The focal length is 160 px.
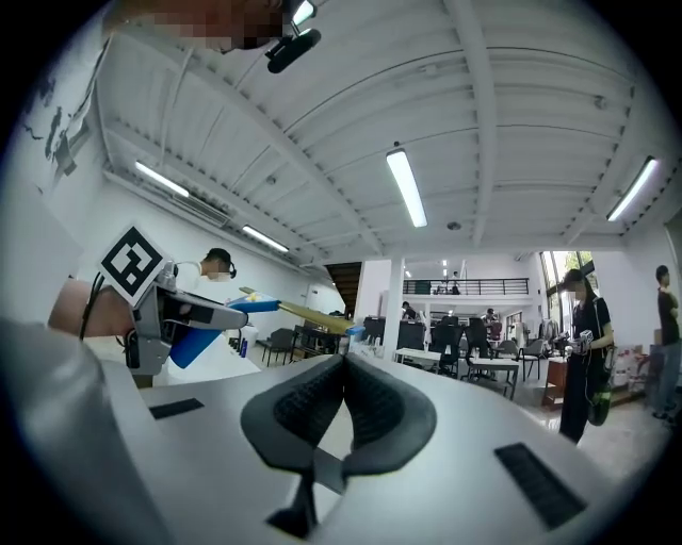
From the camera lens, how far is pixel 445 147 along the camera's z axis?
1.345 m

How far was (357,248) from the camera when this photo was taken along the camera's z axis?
13.691ft

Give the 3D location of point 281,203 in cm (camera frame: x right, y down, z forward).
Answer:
(-119.9, -134.4, 286.5)

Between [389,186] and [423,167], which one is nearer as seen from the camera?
[423,167]

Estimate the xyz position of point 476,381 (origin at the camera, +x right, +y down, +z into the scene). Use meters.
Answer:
(2.383, 1.947, 2.080)

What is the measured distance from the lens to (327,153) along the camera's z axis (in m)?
1.763

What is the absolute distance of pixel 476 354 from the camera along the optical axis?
6.651 ft

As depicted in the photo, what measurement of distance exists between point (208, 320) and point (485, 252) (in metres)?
3.839

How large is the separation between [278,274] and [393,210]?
4295mm

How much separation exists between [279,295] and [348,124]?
5.175 meters

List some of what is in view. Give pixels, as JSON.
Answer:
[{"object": "squeegee", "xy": [293, 311]}]

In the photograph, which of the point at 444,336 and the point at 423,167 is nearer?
the point at 423,167

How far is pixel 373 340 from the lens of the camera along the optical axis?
315.0cm

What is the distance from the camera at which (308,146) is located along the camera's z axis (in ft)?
5.525

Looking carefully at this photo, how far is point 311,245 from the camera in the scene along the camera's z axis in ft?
14.354

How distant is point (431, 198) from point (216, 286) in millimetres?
5340

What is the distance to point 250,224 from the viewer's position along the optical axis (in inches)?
145.48

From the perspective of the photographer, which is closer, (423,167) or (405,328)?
(423,167)
